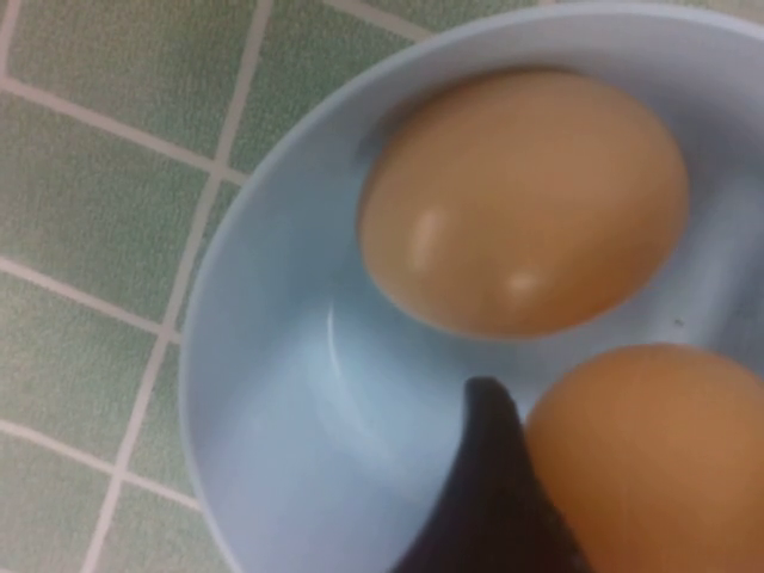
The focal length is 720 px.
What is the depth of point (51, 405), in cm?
17.4
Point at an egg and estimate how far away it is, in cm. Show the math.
Position in the image: (523, 203)
Opposite edges: (361, 204), (687, 204)
Span in pixels = 687 - 361 = 326 px
Physical span ~ 5.2 cm
Depth = focal length * physical span / span in pixels = 720 * 5.2 / 326 = 11.5 cm
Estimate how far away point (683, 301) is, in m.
0.15
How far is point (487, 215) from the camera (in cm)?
10.9
